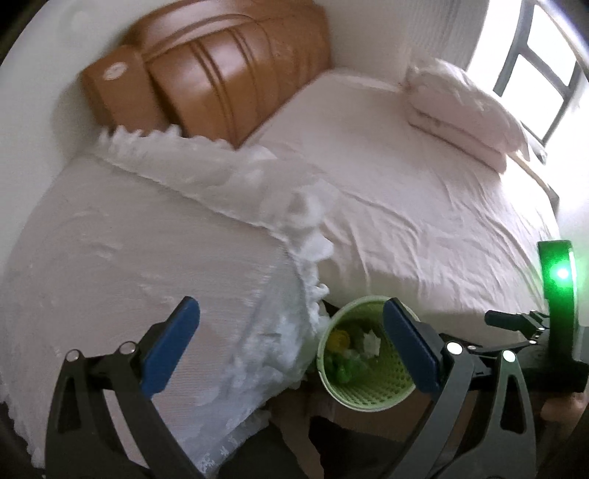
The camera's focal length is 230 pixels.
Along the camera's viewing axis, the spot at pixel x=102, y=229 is 235 millimeters out.
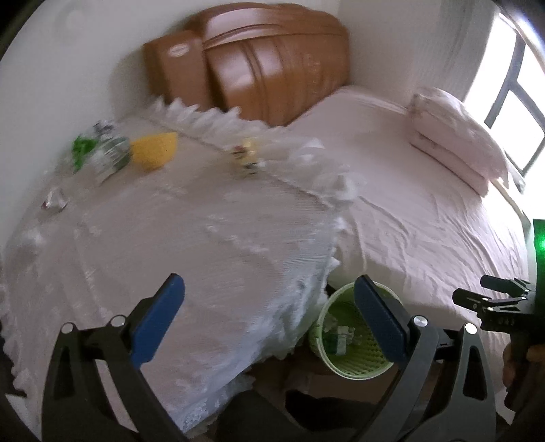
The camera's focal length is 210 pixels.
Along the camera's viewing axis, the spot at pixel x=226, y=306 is 200 millimeters out.
